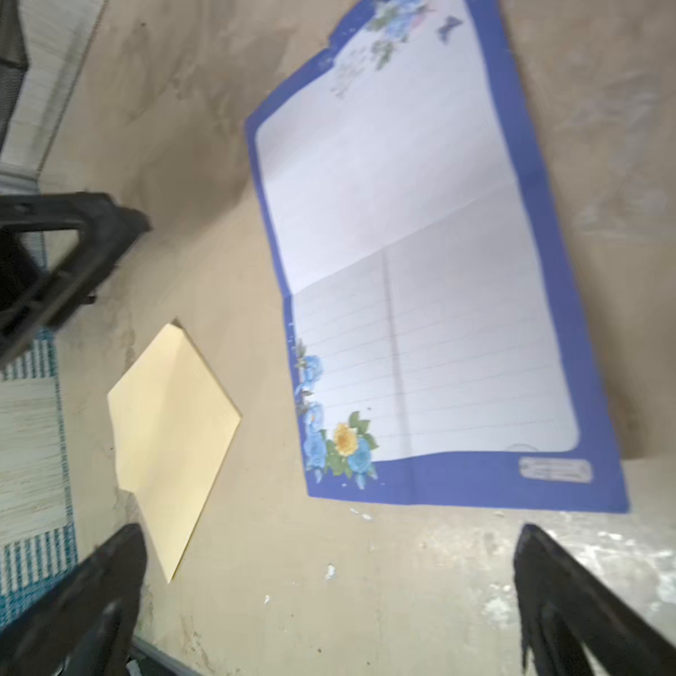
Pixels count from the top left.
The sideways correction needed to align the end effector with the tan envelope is 16 cm left.
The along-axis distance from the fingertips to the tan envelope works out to 24 cm.
